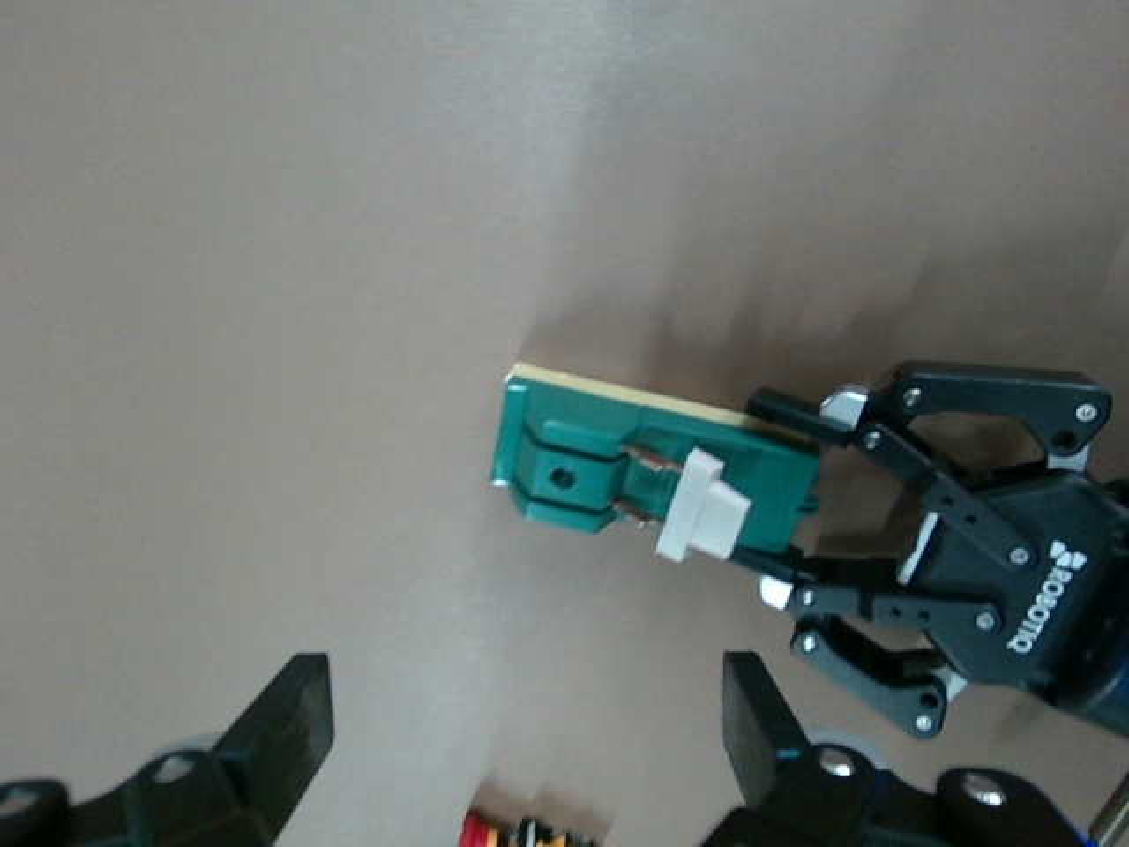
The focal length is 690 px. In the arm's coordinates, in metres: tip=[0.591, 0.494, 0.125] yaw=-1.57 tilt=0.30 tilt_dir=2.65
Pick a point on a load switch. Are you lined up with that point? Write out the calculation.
Load switch: at (646, 479)
Spot straight below the gripper: (570, 506)
Error right in the image: about 0.026 m
Error up in the image: about 0.006 m
Image right, in the arm's axes = (cos(yaw), sin(yaw)) = (cos(-1.57), sin(-1.57)) = (0.001, -1.000)
Image up, in the arm's axes = (-sin(yaw), cos(yaw)) = (1.000, 0.001)
Move = error right * image right + error up * image up = 0.026 * (0.001, -1.000) + 0.006 * (1.000, 0.001) = (0.006, -0.026) m
Target = tip + move = (0.591, 0.494) + (0.006, -0.026) = (0.597, 0.468) m
Distance to move = sqrt(0.006^2 + (-0.026)^2) = 0.027 m
Lined up (within 0.02 m)? 0.027 >= 0.02, so no
